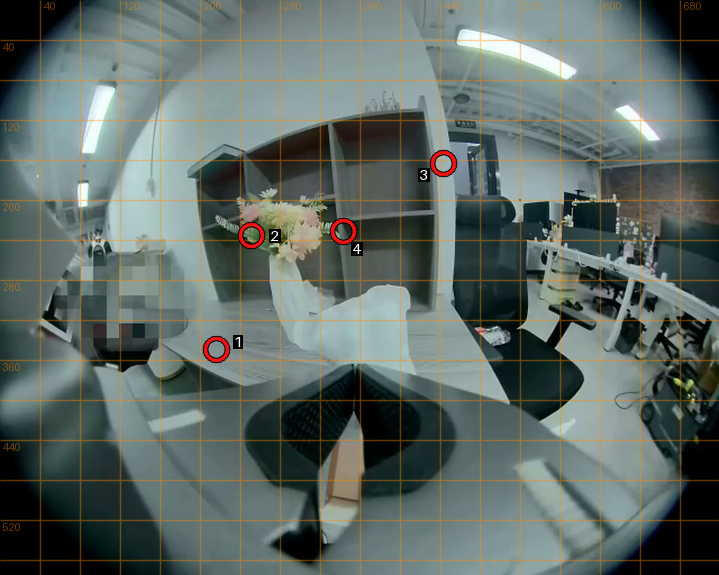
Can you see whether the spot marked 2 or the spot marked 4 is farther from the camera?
the spot marked 4
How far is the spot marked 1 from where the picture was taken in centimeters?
approximately 35.0 centimetres
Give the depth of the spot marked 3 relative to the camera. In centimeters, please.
approximately 43.3 centimetres
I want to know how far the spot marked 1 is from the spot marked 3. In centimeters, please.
approximately 83.6 centimetres
